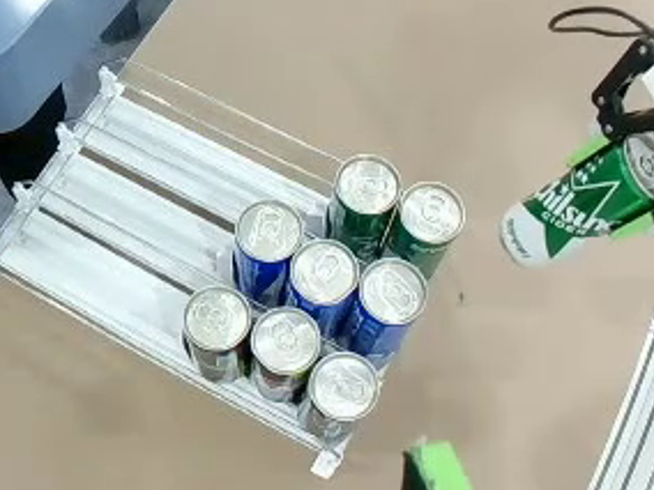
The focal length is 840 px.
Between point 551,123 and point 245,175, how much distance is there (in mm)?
330

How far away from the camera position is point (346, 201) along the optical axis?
640 mm

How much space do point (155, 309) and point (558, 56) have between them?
20.27 inches

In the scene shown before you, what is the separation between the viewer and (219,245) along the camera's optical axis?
759 millimetres

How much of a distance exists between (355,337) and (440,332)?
0.373 ft

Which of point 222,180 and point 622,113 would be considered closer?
point 622,113

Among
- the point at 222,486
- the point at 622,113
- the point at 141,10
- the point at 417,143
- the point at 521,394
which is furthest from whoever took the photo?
the point at 141,10

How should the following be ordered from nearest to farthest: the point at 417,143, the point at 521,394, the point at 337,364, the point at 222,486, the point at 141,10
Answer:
the point at 337,364 → the point at 222,486 → the point at 521,394 → the point at 417,143 → the point at 141,10

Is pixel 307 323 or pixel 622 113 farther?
pixel 307 323

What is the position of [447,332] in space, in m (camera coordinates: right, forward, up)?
(0.112, 0.758, -0.080)

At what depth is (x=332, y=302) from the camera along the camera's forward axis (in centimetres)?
60.8

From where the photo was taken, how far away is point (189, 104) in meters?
0.815

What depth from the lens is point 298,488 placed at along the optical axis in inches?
27.27

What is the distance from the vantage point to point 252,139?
80.6 cm

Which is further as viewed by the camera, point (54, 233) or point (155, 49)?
point (155, 49)

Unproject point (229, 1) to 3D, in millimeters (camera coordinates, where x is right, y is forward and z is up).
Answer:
(-102, 868, 264)

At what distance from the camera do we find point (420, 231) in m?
0.634

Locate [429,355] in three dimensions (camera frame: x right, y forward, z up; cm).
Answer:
(9.4, 74.8, -10.0)

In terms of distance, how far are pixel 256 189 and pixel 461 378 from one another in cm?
26.0

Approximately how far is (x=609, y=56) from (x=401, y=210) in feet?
1.362

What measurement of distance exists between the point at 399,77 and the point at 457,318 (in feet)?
0.856

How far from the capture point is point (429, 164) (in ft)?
2.688

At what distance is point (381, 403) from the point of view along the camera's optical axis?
0.727m
